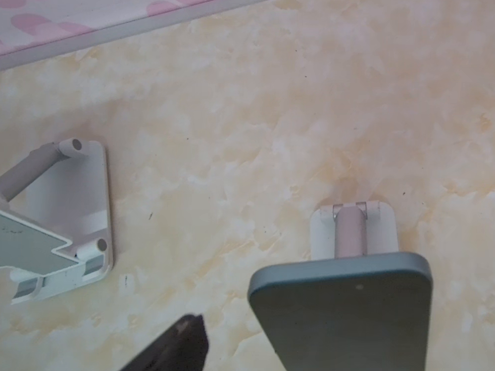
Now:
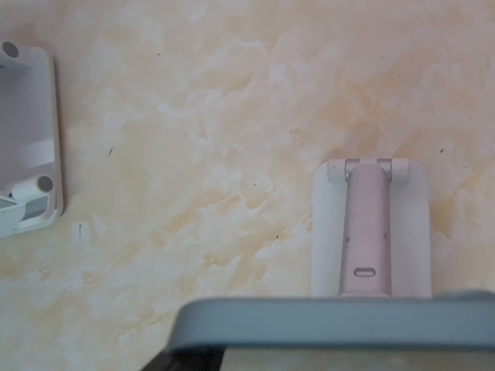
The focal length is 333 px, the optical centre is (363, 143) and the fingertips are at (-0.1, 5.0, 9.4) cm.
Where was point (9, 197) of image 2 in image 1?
[74, 257]
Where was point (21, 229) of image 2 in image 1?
[80, 283]
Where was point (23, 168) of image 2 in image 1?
[82, 234]
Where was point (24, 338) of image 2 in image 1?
out of view
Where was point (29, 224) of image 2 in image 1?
[89, 278]
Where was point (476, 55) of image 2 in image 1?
[423, 122]
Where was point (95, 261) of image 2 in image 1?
[138, 306]
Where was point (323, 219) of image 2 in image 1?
[318, 252]
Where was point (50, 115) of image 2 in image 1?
[104, 191]
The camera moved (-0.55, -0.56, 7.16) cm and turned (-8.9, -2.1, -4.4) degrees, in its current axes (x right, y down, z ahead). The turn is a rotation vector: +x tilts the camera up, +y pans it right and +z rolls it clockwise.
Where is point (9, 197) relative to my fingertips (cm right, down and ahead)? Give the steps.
In image 1: (74, 257)
Lens distortion: small
Without the rotation = (74, 257) rotated by (8.9, 2.1, 4.4) degrees = (99, 179)
Shift in x = 99 - 9 = 90 px
Pixels from centre = 99 - 363 = -264 px
Depth = (focal length * move right - pixels from centre * move ahead) / shift = (333 * (-0.55) - (-264) * 7.16) / 90 = (-183.15 - (-1890.24)) / 90 = 1707.09 / 90 = 19.0 cm
Right of the camera ≈ -20.3 cm
Down from the camera ≈ 2.9 cm
From the fingertips = (right, down, depth) - fingertips = (-20.3, 2.9, 19.0) - (-0.1, 5.0, 9.4) = (-20.2, -2.1, 9.6) cm
If I closed now, would that point be between the fingertips? no
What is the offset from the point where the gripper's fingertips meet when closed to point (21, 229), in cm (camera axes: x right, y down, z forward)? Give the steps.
In image 1: (80, 283)
Lens distortion: small
Without the rotation = (80, 283) rotated by (8.9, 2.1, 4.4) degrees = (105, 203)
Shift in x = 105 - 21 = 84 px
Pixels from centre = 105 - 363 = -258 px
Depth = (focal length * move right - pixels from centre * move ahead) / shift = (333 * (-0.55) - (-258) * 7.16) / 84 = (-183.15 - (-1847.28)) / 84 = 1664.13 / 84 = 19.8 cm
Right of the camera ≈ -20.4 cm
Down from the camera ≈ 4.8 cm
From the fingertips = (right, down, depth) - fingertips = (-20.4, 4.8, 19.8) - (-0.1, 5.0, 9.4) = (-20.3, -0.2, 10.4) cm
If I closed now, would that point be between the fingertips? no
